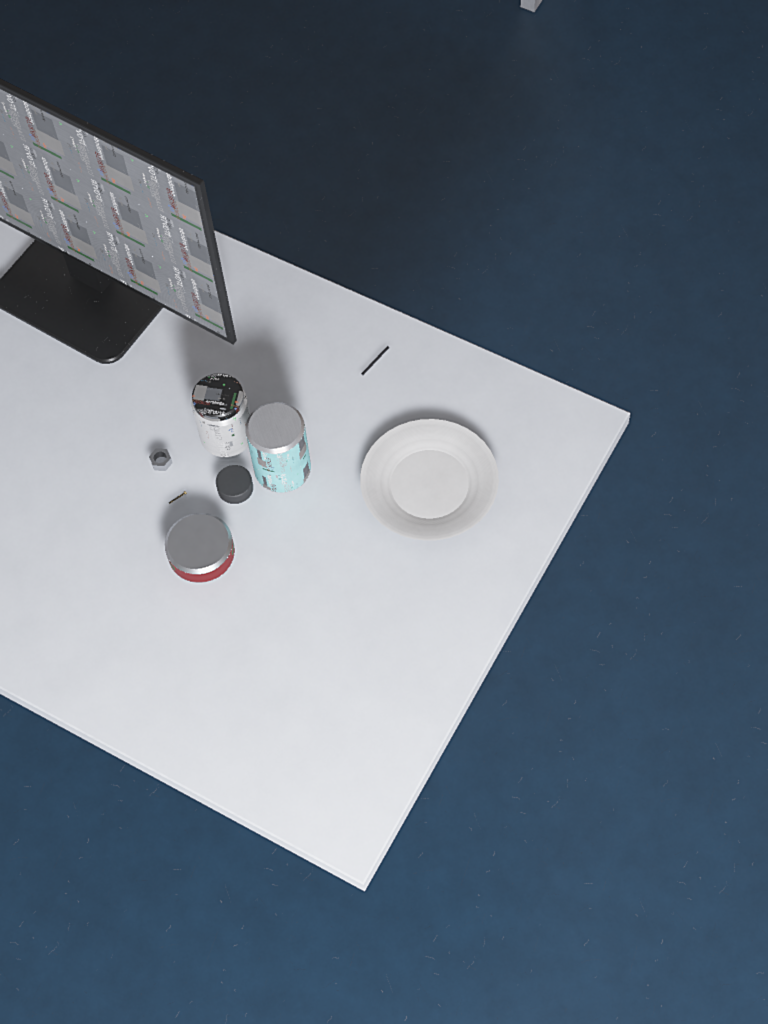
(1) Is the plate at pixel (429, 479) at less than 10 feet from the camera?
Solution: Yes
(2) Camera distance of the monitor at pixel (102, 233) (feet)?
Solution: 7.1
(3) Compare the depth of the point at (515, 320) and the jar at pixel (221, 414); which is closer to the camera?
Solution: jar at pixel (221, 414)
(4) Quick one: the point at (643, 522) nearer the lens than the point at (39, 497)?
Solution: No
